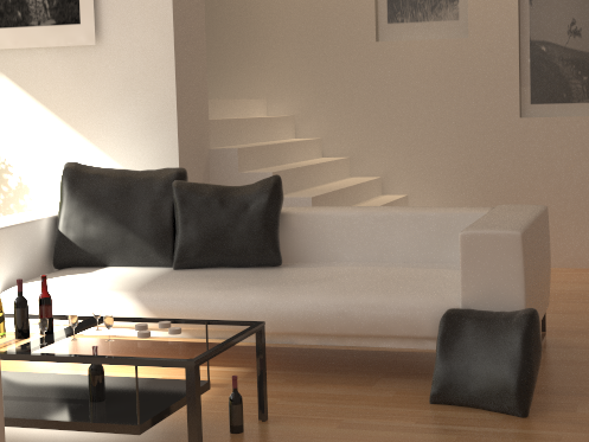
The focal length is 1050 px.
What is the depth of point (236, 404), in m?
4.293
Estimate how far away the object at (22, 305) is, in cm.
424.9
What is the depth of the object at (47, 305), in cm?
432.4
